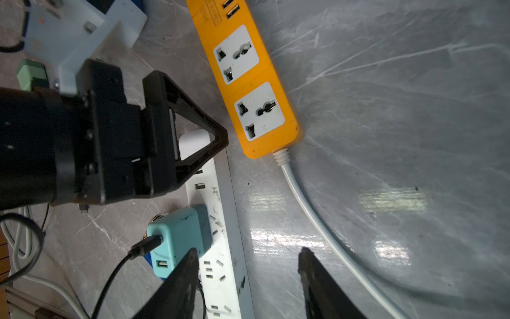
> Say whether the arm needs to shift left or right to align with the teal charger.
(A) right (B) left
(B)
